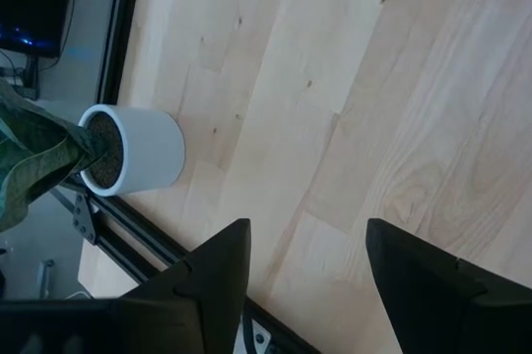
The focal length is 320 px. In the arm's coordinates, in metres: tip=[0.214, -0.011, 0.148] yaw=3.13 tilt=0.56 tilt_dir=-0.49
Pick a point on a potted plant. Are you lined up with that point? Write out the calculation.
Potted plant: pixel (29, 148)
Where the gripper would land: (396, 184)
Error right in the picture ≈ -0.245 m
Error up in the picture ≈ 0.031 m
Picture right, in the arm's axes = (cos(yaw), sin(yaw)) = (cos(3.13), sin(3.13)) = (-1.000, 0.012)
Picture up, in the arm's axes = (-sin(yaw), cos(yaw)) = (-0.012, -1.000)
Move = error right * picture right + error up * picture up = -0.245 * (-1.000, 0.012) + 0.031 * (-0.012, -1.000) = (0.245, -0.034) m
New position = tip + move = (0.214, -0.011) + (0.245, -0.034) = (0.459, -0.045) m
Length of the move = sqrt(0.245^2 + (-0.034)^2) = 0.247 m
Lined up (within 0.02 m)? 0.247 >= 0.02, so no
